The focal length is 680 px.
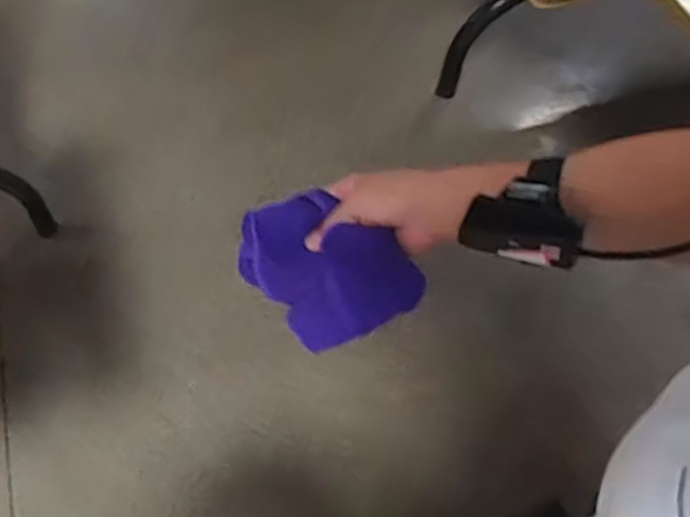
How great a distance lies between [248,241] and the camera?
56.5 cm

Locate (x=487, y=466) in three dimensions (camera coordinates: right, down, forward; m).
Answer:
(0.255, 0.389, 1.339)

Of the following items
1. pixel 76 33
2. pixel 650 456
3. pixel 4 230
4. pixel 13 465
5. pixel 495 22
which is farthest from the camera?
pixel 76 33

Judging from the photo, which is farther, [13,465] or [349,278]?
[13,465]

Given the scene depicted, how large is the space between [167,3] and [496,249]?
1.755 meters

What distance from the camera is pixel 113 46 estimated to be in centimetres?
188.3

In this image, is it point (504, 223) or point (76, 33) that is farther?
point (76, 33)

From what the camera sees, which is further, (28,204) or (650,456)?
(28,204)

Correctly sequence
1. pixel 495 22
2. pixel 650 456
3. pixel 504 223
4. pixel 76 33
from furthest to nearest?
pixel 76 33 > pixel 495 22 > pixel 504 223 > pixel 650 456

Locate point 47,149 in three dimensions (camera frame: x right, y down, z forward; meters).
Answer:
(-0.868, -0.320, 1.855)

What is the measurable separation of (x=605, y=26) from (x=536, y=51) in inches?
5.90

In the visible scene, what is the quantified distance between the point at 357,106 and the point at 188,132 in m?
0.466

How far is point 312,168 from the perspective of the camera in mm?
1928

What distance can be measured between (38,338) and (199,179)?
0.670m

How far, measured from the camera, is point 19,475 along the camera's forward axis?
47.24 inches

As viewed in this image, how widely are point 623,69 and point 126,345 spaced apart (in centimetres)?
134.7

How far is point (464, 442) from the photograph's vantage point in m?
1.354

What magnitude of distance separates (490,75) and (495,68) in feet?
0.064

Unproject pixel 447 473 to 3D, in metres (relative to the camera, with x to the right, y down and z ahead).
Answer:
(0.183, 0.404, 1.336)

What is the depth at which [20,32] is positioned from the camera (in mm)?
1784

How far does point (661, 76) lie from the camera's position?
5.838ft

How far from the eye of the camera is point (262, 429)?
4.370 ft

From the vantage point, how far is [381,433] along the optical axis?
136.3cm
